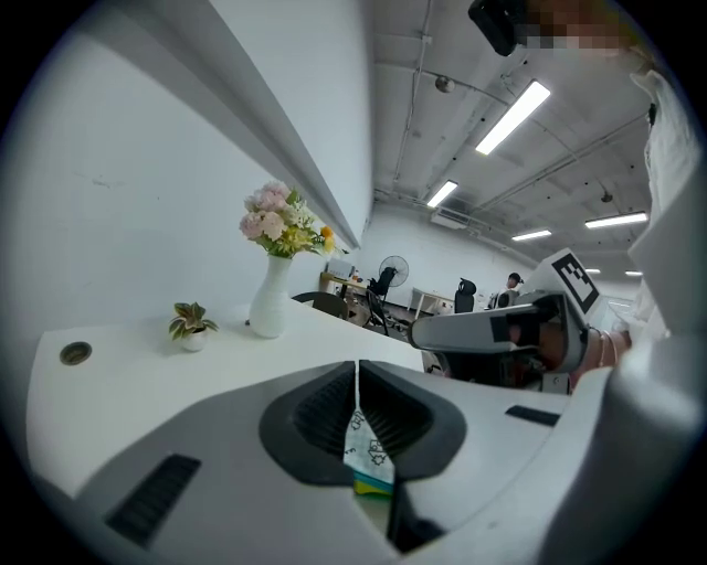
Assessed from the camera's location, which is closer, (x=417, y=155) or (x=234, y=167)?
(x=234, y=167)

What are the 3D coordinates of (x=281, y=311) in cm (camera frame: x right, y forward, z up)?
(-17.4, 38.0, -7.0)

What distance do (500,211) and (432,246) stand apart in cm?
209.0

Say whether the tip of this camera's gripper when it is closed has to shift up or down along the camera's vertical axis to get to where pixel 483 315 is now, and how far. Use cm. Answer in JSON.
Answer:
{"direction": "up", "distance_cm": 3.0}

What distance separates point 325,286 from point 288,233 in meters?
2.086

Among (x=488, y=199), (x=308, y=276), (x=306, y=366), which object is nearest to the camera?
(x=306, y=366)

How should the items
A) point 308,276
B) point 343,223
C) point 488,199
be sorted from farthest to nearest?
point 488,199, point 343,223, point 308,276

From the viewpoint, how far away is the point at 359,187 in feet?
7.119

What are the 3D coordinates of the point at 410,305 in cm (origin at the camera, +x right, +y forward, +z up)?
(164.9, 469.7, -65.4)

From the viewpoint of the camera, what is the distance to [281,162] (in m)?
0.722

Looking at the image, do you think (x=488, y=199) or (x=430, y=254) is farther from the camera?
(x=430, y=254)

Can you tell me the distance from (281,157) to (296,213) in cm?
72.1

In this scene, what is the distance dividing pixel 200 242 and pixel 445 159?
356.4 centimetres

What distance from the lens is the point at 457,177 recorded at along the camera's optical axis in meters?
2.725

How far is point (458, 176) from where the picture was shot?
2.679 m

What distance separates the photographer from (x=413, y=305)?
4685mm

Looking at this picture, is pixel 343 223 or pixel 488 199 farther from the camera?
pixel 488 199

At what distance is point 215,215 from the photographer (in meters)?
0.481

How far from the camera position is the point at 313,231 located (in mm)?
383

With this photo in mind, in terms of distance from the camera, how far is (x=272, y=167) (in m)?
0.673

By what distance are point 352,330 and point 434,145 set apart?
3.156 meters

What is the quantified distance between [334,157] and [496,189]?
363.0 centimetres

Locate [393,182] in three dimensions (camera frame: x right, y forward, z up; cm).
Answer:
(95.9, 359.0, 239.9)

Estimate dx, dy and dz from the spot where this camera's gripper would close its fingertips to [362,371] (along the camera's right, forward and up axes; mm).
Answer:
(-2, -12, -3)

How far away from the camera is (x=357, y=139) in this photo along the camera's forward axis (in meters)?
1.343

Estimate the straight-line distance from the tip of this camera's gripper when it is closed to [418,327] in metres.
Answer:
0.050

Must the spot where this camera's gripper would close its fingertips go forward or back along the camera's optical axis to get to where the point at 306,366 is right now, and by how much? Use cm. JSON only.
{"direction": "forward", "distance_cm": 20.7}
